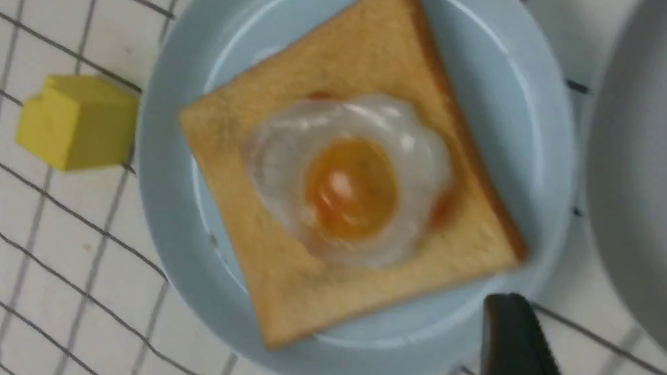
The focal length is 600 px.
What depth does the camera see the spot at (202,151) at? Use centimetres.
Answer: 26.2
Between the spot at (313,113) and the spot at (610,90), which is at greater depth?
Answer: spot at (313,113)
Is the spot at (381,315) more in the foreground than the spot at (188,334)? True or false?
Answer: True.
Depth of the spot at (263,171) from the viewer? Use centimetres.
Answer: 24.1
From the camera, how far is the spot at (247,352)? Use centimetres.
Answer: 26.7
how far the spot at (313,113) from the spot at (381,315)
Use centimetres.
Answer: 8.9
